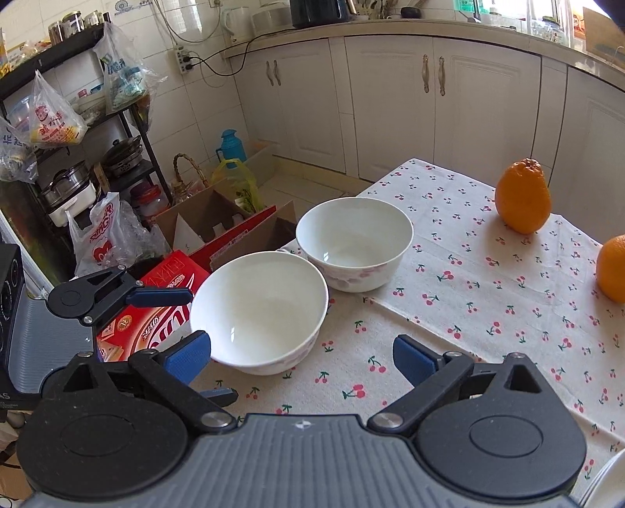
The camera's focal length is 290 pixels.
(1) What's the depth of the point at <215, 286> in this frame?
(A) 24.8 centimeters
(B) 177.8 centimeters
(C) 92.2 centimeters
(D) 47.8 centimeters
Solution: A
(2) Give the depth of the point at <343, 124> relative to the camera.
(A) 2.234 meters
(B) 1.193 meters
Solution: B
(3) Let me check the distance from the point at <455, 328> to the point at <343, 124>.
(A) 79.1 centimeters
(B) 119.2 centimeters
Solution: B
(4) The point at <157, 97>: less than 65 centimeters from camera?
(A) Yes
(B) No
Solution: B
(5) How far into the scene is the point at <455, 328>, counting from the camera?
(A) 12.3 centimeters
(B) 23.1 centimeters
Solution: B
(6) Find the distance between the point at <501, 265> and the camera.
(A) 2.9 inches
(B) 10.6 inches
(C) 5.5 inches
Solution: B
